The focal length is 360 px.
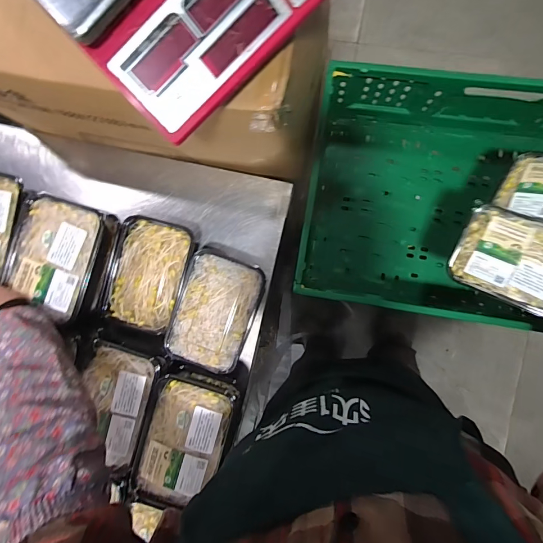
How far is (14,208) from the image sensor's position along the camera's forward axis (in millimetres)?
530

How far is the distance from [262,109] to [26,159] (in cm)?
52.6

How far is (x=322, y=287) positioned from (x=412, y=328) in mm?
699

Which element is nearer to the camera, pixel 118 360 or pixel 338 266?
pixel 118 360

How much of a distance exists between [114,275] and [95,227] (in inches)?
3.54

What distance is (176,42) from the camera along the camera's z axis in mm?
328

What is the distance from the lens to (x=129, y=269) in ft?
1.905

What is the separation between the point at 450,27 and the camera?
1.408m

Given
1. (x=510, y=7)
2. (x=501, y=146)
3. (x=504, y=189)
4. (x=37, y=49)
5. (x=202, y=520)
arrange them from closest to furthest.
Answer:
1. (x=202, y=520)
2. (x=37, y=49)
3. (x=504, y=189)
4. (x=501, y=146)
5. (x=510, y=7)

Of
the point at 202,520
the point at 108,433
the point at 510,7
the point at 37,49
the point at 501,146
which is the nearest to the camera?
the point at 202,520

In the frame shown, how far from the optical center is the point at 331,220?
0.805 m

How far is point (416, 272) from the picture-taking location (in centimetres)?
78.5

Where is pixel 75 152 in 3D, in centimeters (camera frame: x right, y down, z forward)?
(-35.7, -21.6, 65.2)

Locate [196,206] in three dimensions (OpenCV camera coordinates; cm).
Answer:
(-13.4, -11.7, 63.9)

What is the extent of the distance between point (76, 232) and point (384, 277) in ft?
1.984

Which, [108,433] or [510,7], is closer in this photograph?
[108,433]

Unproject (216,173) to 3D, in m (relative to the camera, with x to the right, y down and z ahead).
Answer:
(-0.097, -0.173, 0.637)

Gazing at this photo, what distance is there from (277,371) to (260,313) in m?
0.683

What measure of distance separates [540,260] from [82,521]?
1.958ft

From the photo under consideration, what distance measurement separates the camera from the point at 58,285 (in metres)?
0.525

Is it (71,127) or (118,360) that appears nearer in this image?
(118,360)

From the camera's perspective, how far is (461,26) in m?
1.395

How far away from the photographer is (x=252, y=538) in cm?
27.7
